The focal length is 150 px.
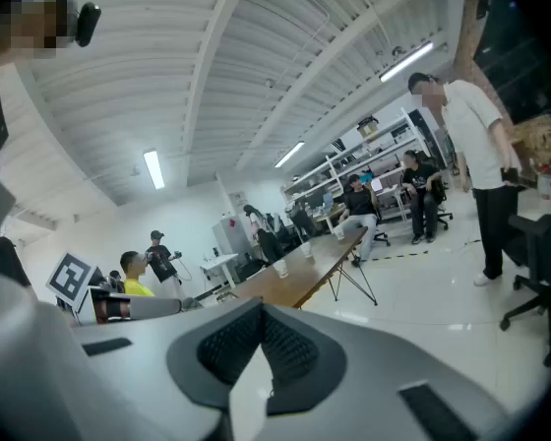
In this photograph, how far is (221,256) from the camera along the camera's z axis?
298.2 centimetres

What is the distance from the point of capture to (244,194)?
3.924m

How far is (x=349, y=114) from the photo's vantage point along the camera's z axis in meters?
2.968

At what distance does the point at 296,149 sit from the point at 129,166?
3.546 m

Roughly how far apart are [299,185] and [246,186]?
1.868 meters

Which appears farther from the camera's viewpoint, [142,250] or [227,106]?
[142,250]

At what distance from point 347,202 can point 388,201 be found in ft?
7.033

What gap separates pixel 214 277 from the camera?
3161 mm

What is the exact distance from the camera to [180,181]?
3.019m

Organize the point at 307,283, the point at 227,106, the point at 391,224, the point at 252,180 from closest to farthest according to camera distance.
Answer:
the point at 307,283, the point at 227,106, the point at 391,224, the point at 252,180

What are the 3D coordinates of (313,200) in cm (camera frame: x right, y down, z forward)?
(96.0, -50.8, 370.8)

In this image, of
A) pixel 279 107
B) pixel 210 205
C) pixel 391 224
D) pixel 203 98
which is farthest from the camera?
pixel 210 205

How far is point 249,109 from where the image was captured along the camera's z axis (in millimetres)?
2109

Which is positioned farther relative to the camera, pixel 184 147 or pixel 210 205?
pixel 210 205

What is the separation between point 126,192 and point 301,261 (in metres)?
3.766

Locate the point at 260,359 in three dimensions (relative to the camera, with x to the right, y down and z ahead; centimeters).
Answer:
(-11.4, 131.9, 109.1)

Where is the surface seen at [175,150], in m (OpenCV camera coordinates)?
(-1.751, -1.270, 2.153)

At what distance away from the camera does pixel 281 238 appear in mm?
4183

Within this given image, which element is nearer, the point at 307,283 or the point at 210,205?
the point at 307,283

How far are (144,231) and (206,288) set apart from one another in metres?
1.894

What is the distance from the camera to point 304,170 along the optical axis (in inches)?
215.53

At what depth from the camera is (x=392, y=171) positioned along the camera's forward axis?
244.2 centimetres

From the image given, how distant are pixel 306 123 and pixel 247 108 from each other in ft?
5.855
